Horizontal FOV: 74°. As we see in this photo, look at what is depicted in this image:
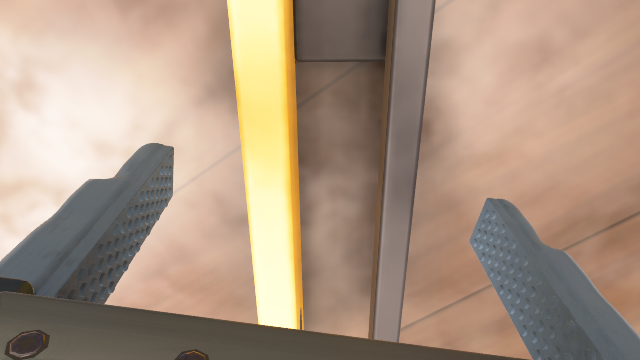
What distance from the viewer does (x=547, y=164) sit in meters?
0.197

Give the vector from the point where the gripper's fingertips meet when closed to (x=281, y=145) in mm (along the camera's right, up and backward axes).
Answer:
(-16, 17, 17)

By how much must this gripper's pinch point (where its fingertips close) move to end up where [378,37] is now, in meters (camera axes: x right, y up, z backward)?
(0.019, 0.061, -0.011)

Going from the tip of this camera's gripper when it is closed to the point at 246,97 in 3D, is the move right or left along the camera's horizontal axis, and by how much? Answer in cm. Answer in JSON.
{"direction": "left", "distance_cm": 2.6}

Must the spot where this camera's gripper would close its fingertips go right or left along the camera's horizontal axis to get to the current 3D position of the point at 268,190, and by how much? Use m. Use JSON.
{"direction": "left", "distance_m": 0.021}

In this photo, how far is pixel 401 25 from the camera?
0.448 feet

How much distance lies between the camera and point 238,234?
0.700 feet

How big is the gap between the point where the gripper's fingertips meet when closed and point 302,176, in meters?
0.048

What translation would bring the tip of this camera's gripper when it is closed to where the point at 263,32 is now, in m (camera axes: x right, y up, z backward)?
(-0.020, 0.048, 0.032)

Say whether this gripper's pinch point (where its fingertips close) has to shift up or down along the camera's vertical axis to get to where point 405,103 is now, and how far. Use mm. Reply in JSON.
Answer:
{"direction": "up", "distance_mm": 33}

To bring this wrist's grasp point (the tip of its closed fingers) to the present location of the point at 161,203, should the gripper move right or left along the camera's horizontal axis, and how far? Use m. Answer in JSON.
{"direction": "left", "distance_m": 0.055}

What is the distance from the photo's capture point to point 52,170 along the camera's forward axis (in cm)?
19.7

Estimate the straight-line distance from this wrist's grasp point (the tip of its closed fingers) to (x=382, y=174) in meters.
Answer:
0.025

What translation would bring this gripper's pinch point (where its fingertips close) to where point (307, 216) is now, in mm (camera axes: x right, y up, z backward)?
(-10, -12, -56)

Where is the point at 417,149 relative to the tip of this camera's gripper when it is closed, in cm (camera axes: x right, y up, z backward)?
(3.2, 1.7, -0.4)

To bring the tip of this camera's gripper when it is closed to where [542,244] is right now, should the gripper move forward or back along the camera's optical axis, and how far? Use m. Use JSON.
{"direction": "back", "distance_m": 0.026}

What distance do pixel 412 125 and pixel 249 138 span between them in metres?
0.058

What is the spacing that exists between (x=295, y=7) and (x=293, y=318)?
12.0cm

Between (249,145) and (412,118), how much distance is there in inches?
2.30

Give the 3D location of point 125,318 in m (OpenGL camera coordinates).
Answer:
(-0.028, -0.020, -0.061)
